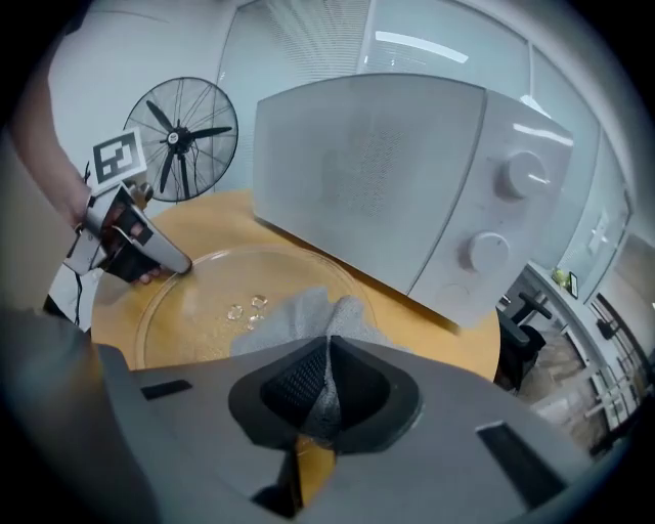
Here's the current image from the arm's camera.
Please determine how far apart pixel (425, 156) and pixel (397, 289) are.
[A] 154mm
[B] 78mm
A
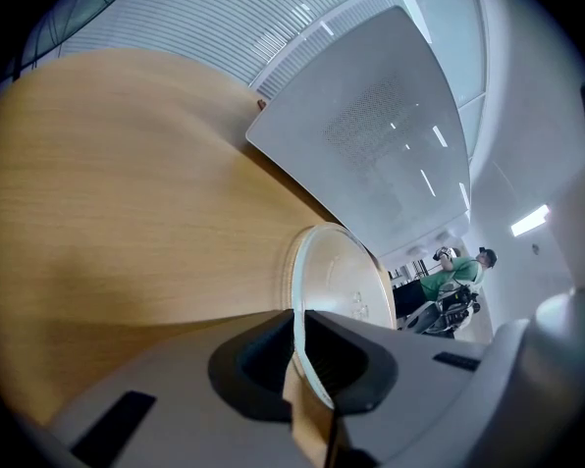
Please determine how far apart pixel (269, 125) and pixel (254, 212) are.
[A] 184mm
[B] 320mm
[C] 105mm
C
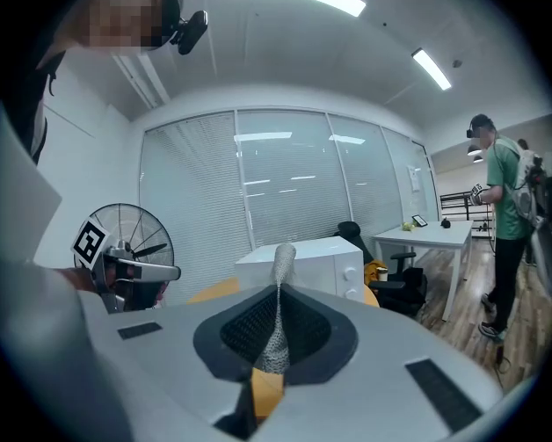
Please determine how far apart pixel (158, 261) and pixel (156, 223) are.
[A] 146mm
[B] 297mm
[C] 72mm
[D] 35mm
B
